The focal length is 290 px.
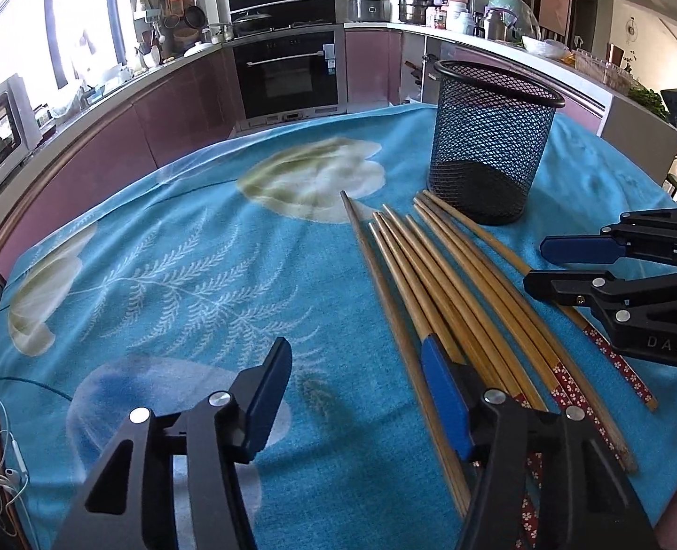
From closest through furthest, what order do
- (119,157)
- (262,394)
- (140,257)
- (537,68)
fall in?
(262,394), (140,257), (537,68), (119,157)

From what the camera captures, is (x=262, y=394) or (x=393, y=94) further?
(x=393, y=94)

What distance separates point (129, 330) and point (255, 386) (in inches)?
4.79

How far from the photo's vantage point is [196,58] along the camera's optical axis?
1131 millimetres

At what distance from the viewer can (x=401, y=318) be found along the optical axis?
14.2cm

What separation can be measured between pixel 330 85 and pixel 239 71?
0.744m

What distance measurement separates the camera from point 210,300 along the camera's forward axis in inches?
6.20

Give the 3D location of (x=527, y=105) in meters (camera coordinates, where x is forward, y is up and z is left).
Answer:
(0.112, 0.093, -0.102)

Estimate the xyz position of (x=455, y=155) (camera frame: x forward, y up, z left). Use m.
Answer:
(0.165, 0.078, -0.075)

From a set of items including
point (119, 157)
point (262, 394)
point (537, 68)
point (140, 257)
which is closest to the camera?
point (262, 394)

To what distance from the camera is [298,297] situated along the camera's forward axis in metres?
0.156

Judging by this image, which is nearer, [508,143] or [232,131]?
[508,143]

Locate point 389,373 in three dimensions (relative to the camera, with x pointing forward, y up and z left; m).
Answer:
(0.126, -0.045, -0.023)

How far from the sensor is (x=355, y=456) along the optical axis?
0.103 metres

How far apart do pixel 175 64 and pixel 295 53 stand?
112.3cm

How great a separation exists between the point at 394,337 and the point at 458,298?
0.041 meters

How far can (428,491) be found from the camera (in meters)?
0.090

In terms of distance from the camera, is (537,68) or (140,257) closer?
(140,257)

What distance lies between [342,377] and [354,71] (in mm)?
2372

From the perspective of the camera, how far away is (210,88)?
4.819ft

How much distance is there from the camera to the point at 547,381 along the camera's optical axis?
0.107 metres

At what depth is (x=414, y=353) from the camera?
0.129 meters

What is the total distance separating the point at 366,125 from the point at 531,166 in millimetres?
189
